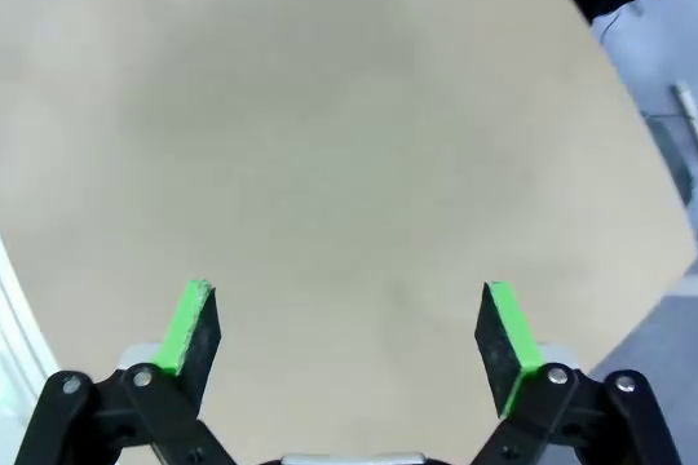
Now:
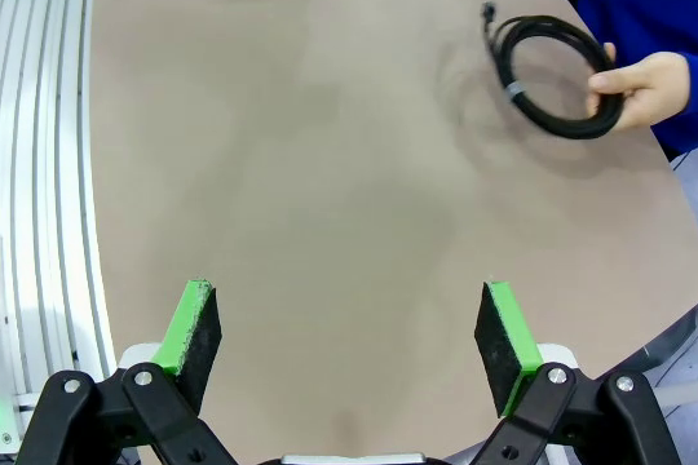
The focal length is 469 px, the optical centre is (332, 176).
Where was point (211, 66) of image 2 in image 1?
[105, 196]
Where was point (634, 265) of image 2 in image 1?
[599, 278]
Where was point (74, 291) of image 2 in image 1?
hidden
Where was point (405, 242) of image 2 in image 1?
[347, 340]
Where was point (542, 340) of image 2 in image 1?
hidden
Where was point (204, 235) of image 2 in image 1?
hidden
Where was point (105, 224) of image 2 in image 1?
hidden
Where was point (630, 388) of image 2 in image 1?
on the gripper
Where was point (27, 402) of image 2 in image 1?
out of view
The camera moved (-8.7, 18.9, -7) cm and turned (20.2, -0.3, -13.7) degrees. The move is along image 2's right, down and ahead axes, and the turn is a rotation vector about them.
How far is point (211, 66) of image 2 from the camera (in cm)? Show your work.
Same point in image 1: (105, 196)
Lens distortion: too large to triangulate
Depth ≈ 40.0 cm
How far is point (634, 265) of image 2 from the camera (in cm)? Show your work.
Same point in image 1: (599, 278)
Lens distortion: too large to triangulate
Depth ≈ 38.5 cm
